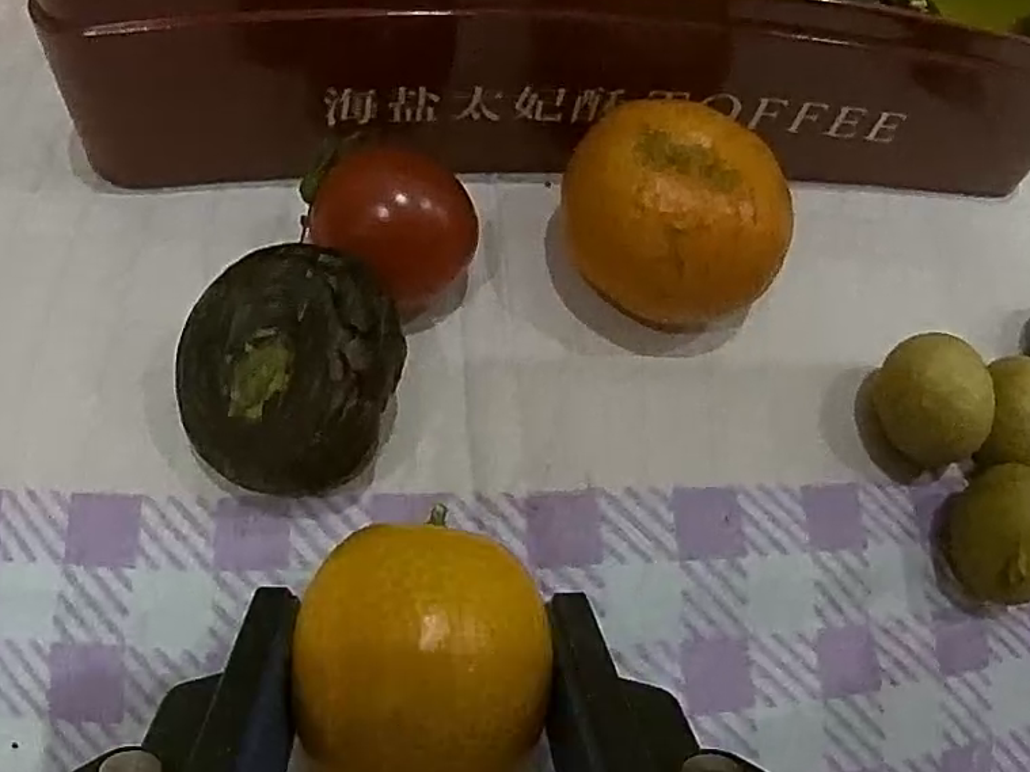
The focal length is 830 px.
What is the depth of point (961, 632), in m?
0.126
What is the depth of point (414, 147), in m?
0.155
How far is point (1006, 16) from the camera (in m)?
0.168
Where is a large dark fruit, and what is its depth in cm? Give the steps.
Pixel: (295, 343)
Edge pixels: (249, 487), (324, 247)
Span in pixels = sqrt((324 - 249)**2 + (487 - 247)**2) = 251 px
Real span ~ 3.8 cm
Depth = focal length * real span / span in pixels = 830 * 3.8 / 251 = 12.6 cm
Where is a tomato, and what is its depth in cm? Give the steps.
Pixel: (394, 209)
Edge pixels: (330, 164), (463, 272)
Span in pixels = sqrt((463 - 330)**2 + (272 - 164)**2) = 171 px
Real span ~ 2.9 cm
Depth = focal length * real span / span in pixels = 830 * 2.9 / 171 = 14.1 cm
